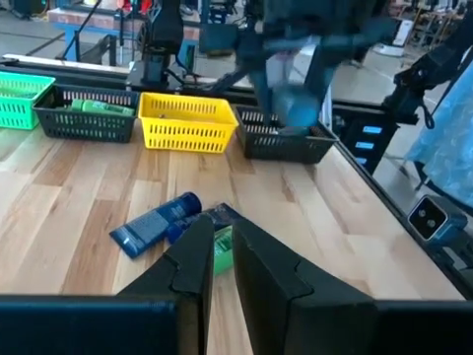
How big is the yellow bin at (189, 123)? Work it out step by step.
Actual size ≈ 14.6 cm
Edge pixels: (141, 120), (237, 126)
Size in the image = √((237 − 141)² + (126 − 120)²) = 96 px
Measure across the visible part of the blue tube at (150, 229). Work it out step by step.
Actual size ≈ 10.1 cm
Edge pixels: (121, 246), (199, 201)
Size in the image = √((199 − 121)² + (246 − 201)²) = 90 px
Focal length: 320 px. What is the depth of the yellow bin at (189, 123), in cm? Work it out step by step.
Depth = focal length × actual size ÷ size in the image = 320 × 14.6 ÷ 96 = 48.7 cm
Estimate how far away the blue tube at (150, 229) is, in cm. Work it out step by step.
Depth = focal length × actual size ÷ size in the image = 320 × 10.1 ÷ 90 = 35.9 cm
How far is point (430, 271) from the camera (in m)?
0.359
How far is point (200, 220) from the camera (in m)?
0.103
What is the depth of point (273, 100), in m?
0.333
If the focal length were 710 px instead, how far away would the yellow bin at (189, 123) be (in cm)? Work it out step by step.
Depth = focal length × actual size ÷ size in the image = 710 × 14.6 ÷ 96 = 108.0 cm
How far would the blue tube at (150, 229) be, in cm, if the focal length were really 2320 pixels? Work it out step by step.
Depth = focal length × actual size ÷ size in the image = 2320 × 10.1 ÷ 90 = 260.4 cm
